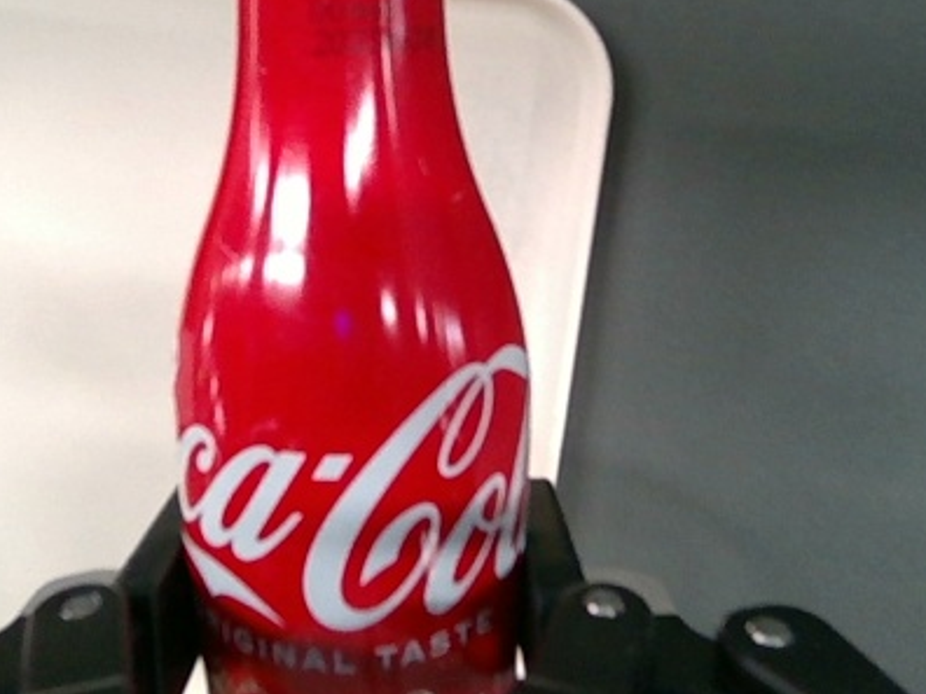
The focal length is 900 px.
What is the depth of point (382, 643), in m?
0.110
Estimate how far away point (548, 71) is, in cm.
28.6
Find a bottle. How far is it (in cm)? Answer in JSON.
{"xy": [349, 347], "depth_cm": 10.3}
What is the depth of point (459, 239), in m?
0.109
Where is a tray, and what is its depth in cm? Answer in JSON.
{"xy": [12, 96], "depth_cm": 31.8}
